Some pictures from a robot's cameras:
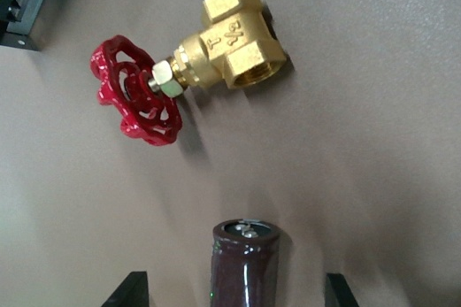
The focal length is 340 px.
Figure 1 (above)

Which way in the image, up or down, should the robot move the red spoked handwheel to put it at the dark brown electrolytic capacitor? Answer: Down.
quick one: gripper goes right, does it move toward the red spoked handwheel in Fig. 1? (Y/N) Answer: N.
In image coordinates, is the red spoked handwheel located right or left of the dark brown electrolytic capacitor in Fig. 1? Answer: Left.
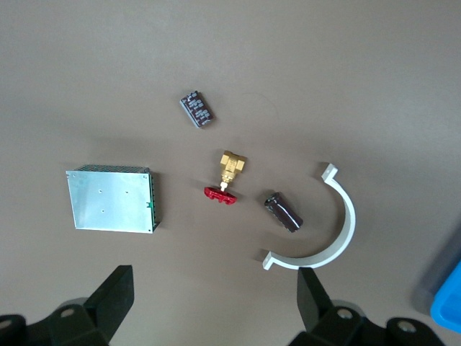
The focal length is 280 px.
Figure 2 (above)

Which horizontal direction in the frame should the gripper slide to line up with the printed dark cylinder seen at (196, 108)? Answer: Left.
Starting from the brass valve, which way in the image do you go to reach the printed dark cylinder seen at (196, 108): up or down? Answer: Up.
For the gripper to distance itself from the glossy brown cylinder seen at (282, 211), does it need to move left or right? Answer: Left.
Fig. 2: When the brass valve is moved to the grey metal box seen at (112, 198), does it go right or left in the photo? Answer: Left.
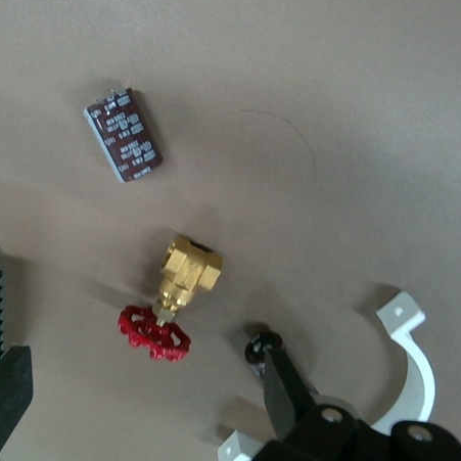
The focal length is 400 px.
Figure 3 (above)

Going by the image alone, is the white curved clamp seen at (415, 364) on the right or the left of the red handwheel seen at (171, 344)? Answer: Right.
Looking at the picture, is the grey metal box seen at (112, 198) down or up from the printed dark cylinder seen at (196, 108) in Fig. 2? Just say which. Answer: Down.
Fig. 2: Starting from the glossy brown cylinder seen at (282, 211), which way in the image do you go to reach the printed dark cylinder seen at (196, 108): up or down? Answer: Up.
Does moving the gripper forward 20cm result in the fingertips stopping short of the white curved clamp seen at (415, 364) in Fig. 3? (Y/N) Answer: N.
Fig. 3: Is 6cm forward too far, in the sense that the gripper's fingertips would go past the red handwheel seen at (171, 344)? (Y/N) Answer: N.
